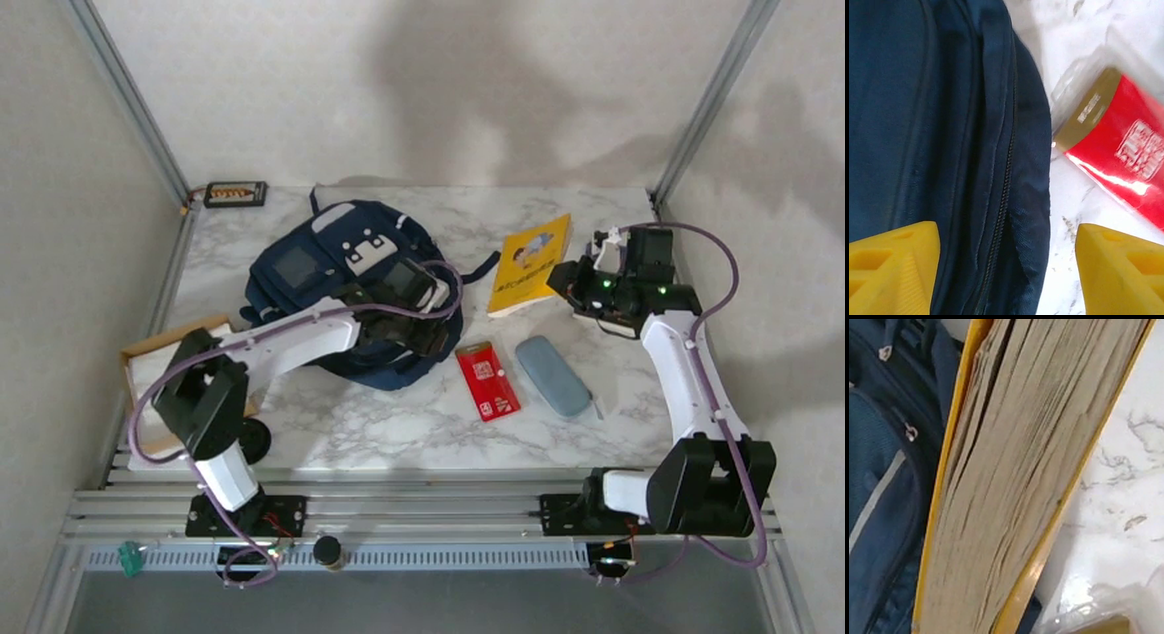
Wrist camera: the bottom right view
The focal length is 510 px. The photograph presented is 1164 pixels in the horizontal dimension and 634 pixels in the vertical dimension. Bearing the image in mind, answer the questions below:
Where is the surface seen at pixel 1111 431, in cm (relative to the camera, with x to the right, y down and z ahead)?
(6.3, -2.7, 32.3)

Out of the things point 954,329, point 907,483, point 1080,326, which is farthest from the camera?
point 954,329

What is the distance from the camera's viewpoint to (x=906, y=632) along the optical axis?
0.359 metres

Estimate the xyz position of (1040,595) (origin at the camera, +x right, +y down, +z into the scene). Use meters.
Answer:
(0.022, 0.080, 0.342)

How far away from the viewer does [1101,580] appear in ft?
1.033

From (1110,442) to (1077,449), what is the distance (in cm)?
24.7

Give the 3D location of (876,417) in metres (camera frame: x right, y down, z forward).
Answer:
(-0.093, -0.042, 0.359)

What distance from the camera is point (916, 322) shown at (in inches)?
15.34

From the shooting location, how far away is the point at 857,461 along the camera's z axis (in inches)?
14.88

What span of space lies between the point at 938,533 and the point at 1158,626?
0.244m

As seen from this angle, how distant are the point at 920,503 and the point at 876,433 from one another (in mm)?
72

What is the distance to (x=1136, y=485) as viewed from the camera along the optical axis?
12.11 inches

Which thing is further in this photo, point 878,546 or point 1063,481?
point 878,546

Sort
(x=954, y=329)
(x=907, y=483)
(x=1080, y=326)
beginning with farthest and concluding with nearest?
(x=954, y=329), (x=907, y=483), (x=1080, y=326)

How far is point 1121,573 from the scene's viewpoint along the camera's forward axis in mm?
307

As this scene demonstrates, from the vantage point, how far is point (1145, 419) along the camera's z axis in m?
0.309

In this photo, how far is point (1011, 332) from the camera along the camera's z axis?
7.2 centimetres

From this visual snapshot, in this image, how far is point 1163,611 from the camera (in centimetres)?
28.8

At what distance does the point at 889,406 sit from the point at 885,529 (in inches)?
3.63

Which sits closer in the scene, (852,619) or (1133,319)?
(1133,319)

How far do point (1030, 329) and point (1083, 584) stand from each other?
26.8cm

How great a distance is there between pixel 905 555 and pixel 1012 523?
0.267 metres
